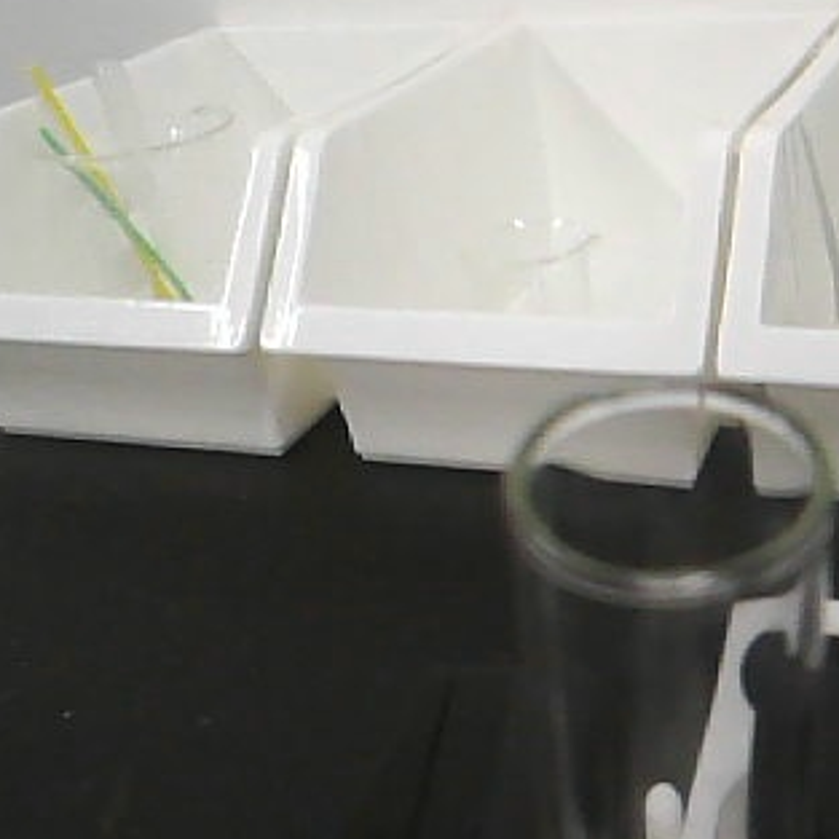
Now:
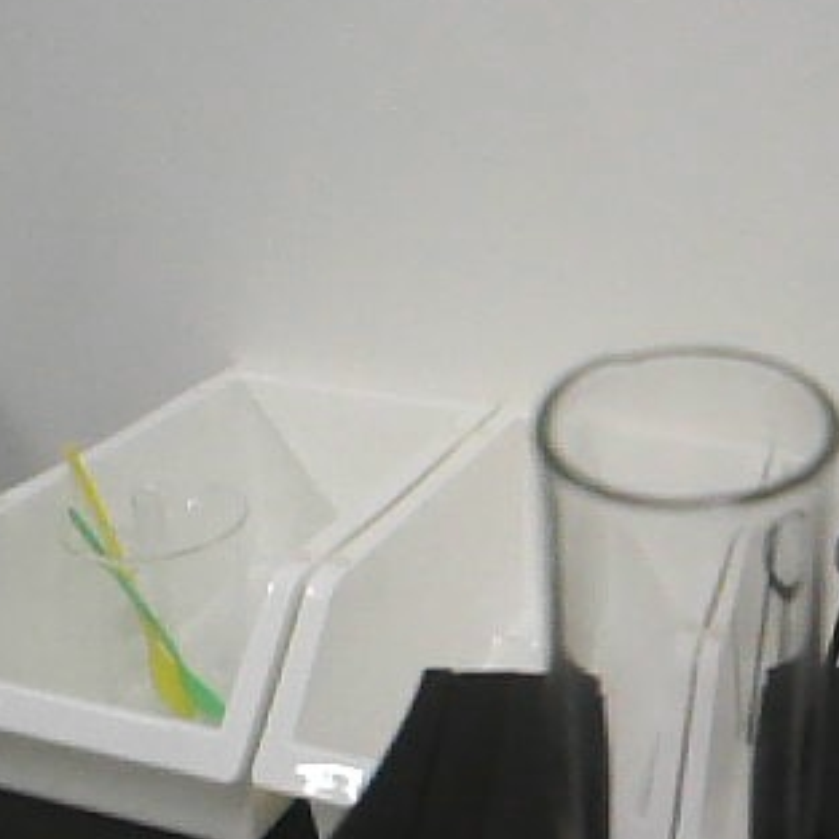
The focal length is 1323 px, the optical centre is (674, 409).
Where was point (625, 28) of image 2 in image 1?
out of view
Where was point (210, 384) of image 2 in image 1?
[187, 34]
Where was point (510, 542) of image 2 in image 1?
[529, 162]
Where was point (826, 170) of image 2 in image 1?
out of view
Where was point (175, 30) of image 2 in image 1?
out of view
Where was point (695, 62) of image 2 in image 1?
out of view
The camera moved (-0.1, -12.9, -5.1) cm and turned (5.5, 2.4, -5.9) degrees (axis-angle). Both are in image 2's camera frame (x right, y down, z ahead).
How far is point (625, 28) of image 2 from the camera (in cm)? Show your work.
Match in image 1: out of view, so can't triangulate
Estimated depth ~ 59.2 cm
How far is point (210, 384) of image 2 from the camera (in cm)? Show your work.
Match in image 1: (187, 34)
Lens distortion: small
With the camera's turn undone = (187, 34) rotated by (-5.5, -2.4, 5.9) degrees = (170, 113)
Disparity in y = 113 - 384 = -271 px
Pixels from centre = 113 - 409 = -296 px
Depth = (focal length * move down - pixels from centre * move ahead) / disparity = (1323 * (-12.9) - (-296) * (-5.1)) / (-271) = (-17066.7 - 1509.6) / (-271) = -18576.3 / (-271) = 68.5 cm
